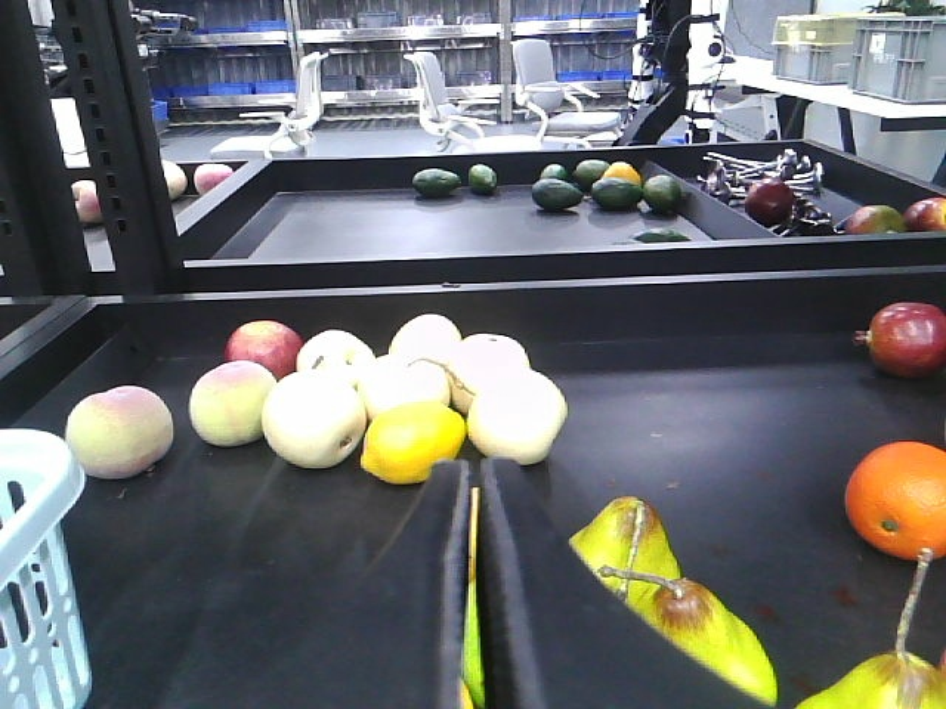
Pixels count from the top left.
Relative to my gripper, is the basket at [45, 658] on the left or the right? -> left
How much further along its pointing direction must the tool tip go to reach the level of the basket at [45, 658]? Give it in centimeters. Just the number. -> 18.4
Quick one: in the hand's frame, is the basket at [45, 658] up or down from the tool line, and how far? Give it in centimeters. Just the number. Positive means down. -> 21.1
